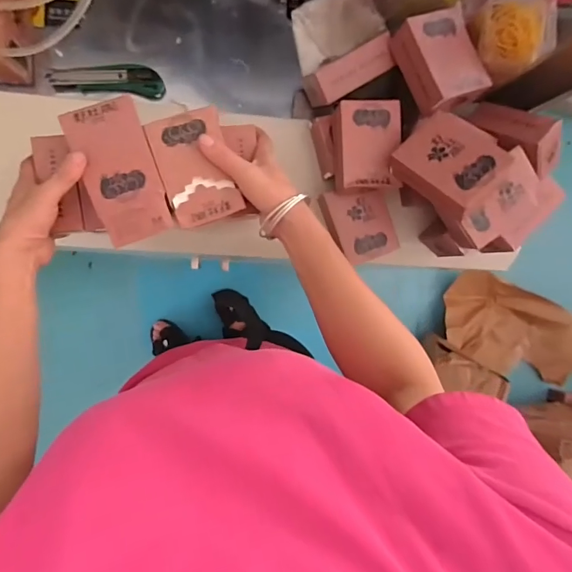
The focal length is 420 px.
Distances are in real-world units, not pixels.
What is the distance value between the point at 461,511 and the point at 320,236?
0.922ft

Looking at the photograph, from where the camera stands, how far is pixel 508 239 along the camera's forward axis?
555mm

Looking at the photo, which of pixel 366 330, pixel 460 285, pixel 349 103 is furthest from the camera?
pixel 460 285

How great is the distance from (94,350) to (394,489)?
138.8 cm

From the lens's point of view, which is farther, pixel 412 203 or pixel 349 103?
pixel 412 203

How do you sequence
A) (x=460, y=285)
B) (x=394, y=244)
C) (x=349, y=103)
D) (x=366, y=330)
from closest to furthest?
1. (x=366, y=330)
2. (x=349, y=103)
3. (x=394, y=244)
4. (x=460, y=285)

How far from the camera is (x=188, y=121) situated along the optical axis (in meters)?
0.432

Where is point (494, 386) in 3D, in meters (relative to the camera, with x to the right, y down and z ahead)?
(0.539, 0.261, 1.131)

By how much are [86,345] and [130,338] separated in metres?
0.142

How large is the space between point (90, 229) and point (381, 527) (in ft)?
1.361

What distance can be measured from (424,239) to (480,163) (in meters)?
0.167

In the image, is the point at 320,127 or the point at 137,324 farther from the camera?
the point at 137,324

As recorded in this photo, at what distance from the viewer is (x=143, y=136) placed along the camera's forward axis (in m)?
0.426

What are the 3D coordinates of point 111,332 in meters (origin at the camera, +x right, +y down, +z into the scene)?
(-0.596, 0.158, 1.424)

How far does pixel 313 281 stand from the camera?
0.442 metres

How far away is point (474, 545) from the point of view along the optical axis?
0.637 ft

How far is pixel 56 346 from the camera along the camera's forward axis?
1337 mm

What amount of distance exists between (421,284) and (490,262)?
2.665 feet

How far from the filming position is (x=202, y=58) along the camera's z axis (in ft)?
2.481

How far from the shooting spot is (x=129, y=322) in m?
1.437

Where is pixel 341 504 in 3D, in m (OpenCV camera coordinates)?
(0.027, 0.108, 0.212)

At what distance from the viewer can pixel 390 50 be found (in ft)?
1.721

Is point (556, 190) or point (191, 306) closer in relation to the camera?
point (556, 190)
